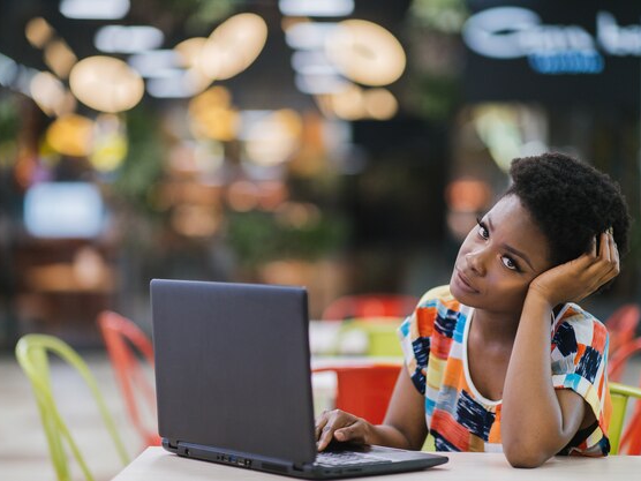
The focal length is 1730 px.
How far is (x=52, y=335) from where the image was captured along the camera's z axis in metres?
14.4

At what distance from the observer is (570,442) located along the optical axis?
294cm

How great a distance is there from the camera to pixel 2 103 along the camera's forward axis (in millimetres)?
14024

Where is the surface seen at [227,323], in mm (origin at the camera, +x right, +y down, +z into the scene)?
(-137, 123, 2549)

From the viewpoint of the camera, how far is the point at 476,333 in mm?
3112

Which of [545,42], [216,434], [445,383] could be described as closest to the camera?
[216,434]

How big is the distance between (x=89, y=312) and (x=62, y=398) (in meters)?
3.29

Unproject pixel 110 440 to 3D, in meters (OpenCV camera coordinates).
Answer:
(-1.10, 1.04, 8.99)

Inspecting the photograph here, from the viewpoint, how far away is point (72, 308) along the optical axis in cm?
1433

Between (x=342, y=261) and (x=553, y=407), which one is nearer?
(x=553, y=407)

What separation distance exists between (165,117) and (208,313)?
1170cm

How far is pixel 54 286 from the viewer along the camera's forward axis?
47.1ft

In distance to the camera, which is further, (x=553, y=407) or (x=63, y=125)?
(x=63, y=125)

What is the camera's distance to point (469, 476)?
2619 millimetres

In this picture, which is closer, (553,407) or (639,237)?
(553,407)

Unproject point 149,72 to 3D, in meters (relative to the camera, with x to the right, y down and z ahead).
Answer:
(-1.39, -1.37, 14.04)

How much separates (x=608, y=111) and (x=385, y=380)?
8.99 meters

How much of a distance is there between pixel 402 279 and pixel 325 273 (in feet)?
2.77

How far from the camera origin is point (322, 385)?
16.3ft

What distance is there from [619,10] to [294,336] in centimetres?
1089

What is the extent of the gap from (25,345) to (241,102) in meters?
10.3

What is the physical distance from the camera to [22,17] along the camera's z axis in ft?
46.9

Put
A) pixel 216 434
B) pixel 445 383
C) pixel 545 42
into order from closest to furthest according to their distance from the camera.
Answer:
pixel 216 434, pixel 445 383, pixel 545 42
